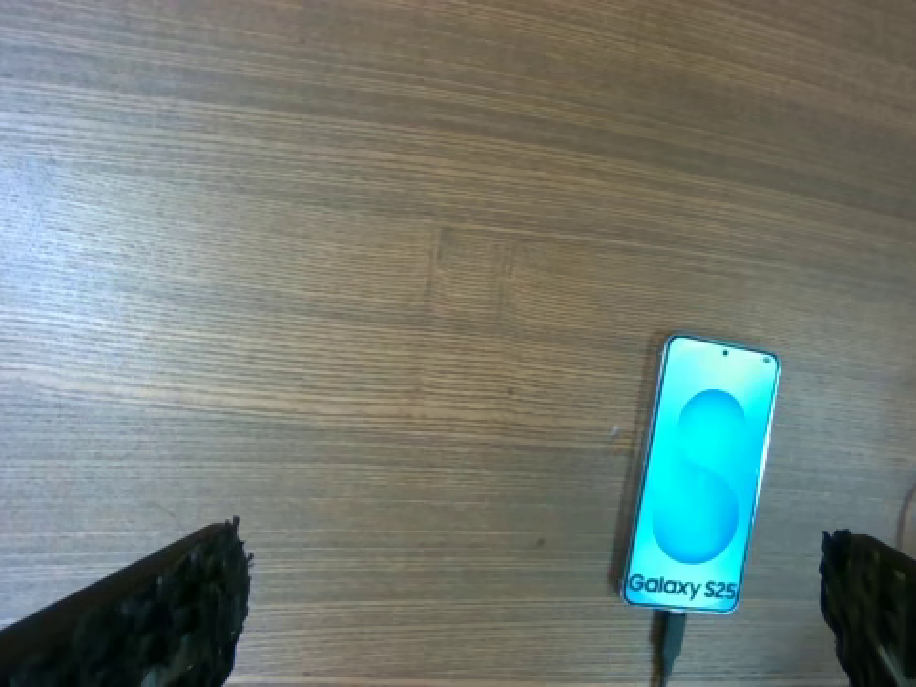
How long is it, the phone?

14.5 cm

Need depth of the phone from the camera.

33.4 cm

